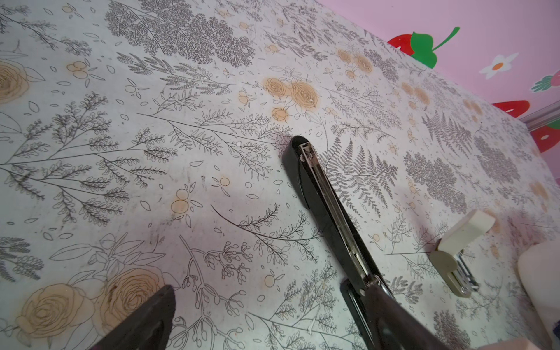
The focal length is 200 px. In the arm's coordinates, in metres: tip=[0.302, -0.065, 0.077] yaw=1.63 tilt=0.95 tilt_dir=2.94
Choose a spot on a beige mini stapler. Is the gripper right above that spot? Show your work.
Beige mini stapler: pixel (477, 222)
Where the gripper would land: (239, 290)
Error right in the picture ≈ 0.217 m
Error up in the picture ≈ 0.052 m
Picture right, in the arm's axes = (cos(yaw), sin(yaw)) = (cos(1.63), sin(1.63)) = (-0.059, 0.998)
Picture up, in the arm's axes = (-sin(yaw), cos(yaw)) = (-0.998, -0.059)
Move = error right · picture right + error up · picture up = 0.217 · (-0.059, 0.998) + 0.052 · (-0.998, -0.059) = (-0.065, 0.213) m
Target = tip + move = (0.302, -0.065) + (-0.065, 0.213) = (0.237, 0.148) m
Distance to move = √((-0.065)² + 0.213²) = 0.223 m
Lined up (within 0.02 m)? 0.223 ≥ 0.02, so no
